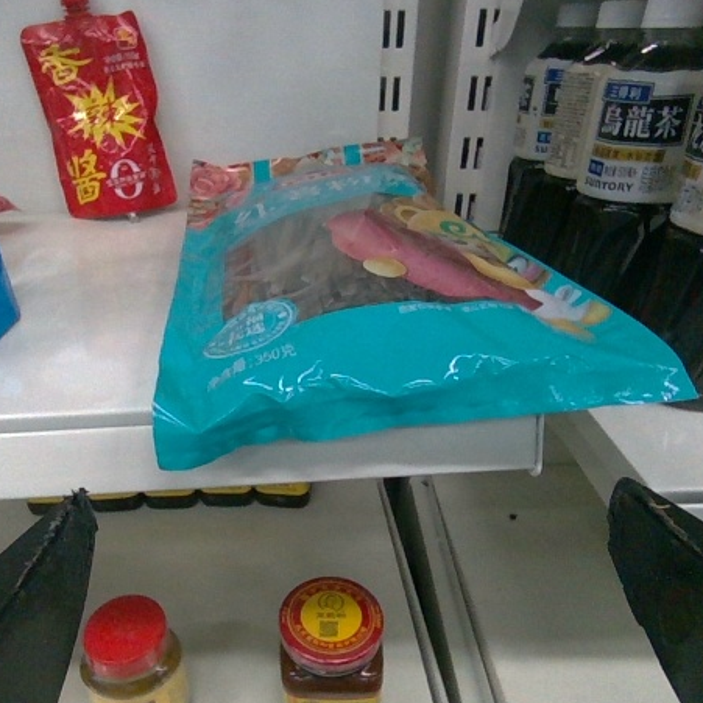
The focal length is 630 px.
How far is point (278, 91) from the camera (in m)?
0.521
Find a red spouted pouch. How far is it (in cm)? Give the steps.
Position in the image: (98, 117)
Edge pixels: (48, 118), (155, 87)
Apparent span = √((155 - 48)² + (118 - 87)²) = 111 px
Real span ≈ 9.1 cm
Depth = focal length × real span / apparent span = 630 × 9.1 / 111 = 51.6 cm
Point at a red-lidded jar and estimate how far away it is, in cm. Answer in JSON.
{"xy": [134, 669], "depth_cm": 39.7}
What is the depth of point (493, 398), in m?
0.235
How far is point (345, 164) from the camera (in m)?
0.530
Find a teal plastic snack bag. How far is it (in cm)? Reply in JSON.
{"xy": [402, 303], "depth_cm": 25.8}
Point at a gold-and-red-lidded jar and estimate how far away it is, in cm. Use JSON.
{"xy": [328, 660], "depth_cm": 39.2}
